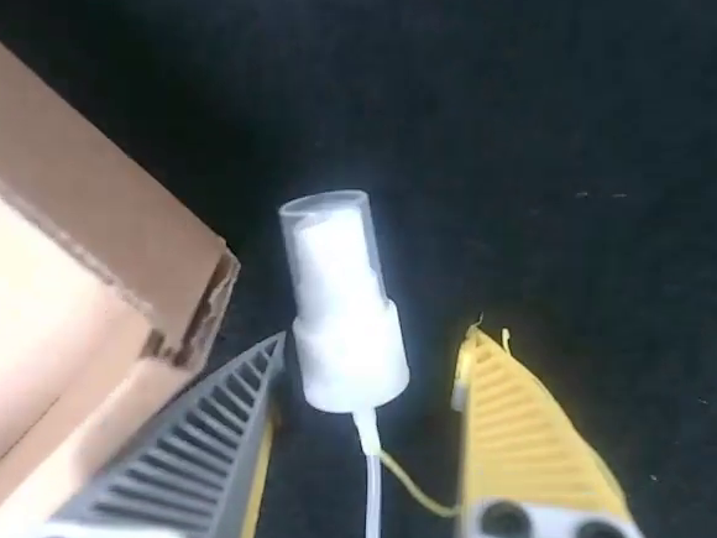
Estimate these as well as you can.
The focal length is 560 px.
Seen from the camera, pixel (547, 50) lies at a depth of 124 millimetres.
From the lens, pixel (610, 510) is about 79 millimetres away.
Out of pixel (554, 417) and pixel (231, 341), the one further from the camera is pixel (231, 341).
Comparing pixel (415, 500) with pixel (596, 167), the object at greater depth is pixel (415, 500).
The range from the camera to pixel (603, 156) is 131 millimetres.
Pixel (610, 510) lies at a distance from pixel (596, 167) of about 81 millimetres.
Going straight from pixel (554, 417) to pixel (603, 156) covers 65 millimetres.
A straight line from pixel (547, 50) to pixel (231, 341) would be 101 millimetres long.
